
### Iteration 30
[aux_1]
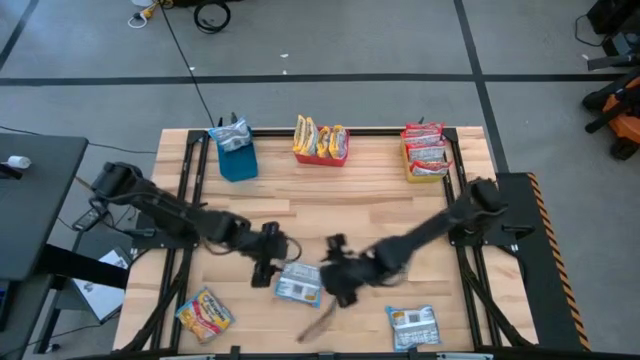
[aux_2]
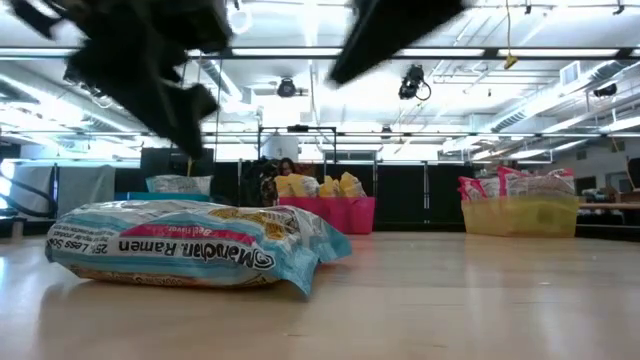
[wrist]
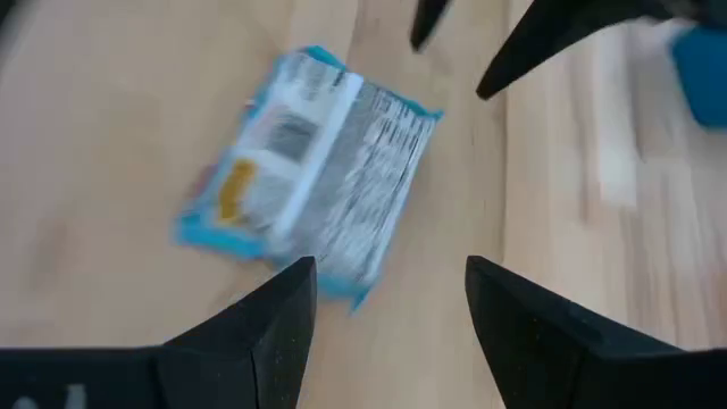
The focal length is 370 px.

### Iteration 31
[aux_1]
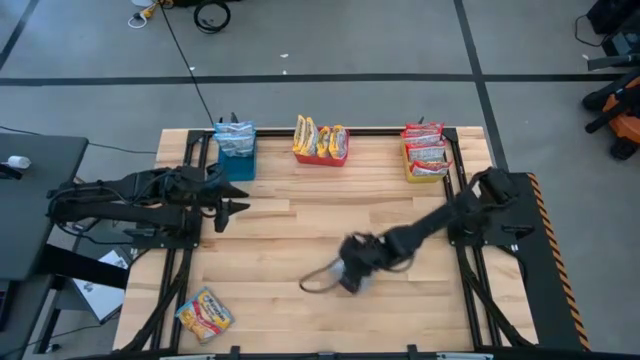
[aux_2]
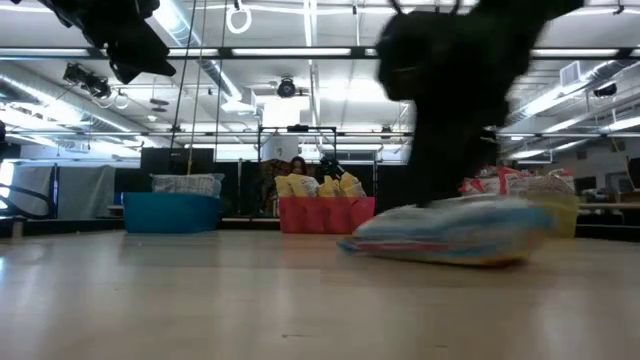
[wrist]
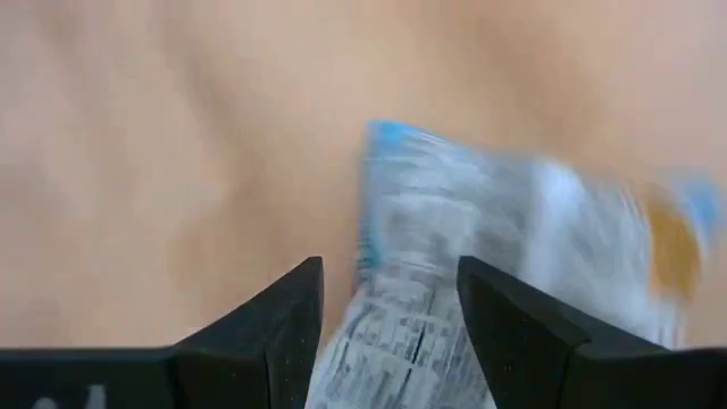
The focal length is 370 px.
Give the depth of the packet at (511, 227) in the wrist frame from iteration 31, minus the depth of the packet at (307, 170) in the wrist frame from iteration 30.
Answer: -6.3 centimeters
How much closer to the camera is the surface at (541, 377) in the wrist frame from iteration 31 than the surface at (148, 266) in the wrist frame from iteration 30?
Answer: 12.9 centimeters
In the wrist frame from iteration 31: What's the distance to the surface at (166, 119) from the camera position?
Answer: ~19.0 centimeters
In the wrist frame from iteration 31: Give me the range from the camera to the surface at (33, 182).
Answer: ~21.3 centimeters
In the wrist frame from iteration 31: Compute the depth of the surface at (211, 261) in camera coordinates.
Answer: ~17.7 centimeters
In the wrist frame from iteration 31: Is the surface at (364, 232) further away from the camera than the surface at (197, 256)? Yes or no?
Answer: no
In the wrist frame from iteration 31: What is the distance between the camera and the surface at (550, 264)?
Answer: ~13.1 centimeters
